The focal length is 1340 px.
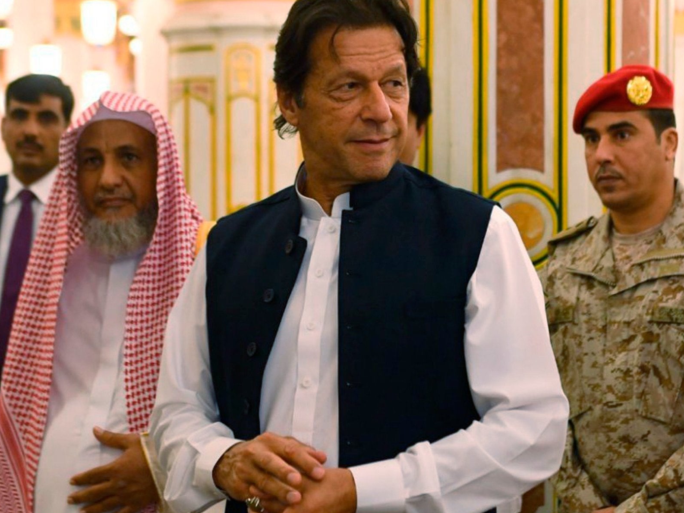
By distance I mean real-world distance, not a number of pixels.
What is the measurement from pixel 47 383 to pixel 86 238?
31 centimetres

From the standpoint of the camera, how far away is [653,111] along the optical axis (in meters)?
2.82

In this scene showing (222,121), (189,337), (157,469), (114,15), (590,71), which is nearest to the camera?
(189,337)

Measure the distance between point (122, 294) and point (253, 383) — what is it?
0.88 m

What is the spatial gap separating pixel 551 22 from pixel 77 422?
59.2 inches

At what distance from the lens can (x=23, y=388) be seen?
274 centimetres

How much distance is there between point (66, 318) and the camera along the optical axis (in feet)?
9.04

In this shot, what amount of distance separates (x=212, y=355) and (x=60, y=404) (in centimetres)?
75

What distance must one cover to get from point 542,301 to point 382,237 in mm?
248

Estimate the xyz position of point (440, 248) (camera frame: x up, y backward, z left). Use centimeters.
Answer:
(1, -190, -14)

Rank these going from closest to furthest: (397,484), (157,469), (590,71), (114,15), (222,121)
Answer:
1. (397,484)
2. (157,469)
3. (590,71)
4. (222,121)
5. (114,15)

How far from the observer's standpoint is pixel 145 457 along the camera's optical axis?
98.9 inches

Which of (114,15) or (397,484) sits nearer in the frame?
(397,484)

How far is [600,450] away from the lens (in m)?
2.71

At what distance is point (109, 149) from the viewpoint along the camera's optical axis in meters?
2.73

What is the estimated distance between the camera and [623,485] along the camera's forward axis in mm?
2682

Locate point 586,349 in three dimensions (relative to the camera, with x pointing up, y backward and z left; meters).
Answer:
(-0.19, -2.76, -0.51)

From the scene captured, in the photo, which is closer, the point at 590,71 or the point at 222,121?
the point at 590,71

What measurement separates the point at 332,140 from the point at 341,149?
0.7 inches

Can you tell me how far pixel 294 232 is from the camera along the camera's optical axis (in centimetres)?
201

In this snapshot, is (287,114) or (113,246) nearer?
(287,114)

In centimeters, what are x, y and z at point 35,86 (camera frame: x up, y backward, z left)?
(50, -395, 90)

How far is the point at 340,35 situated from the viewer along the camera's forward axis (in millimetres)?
1930
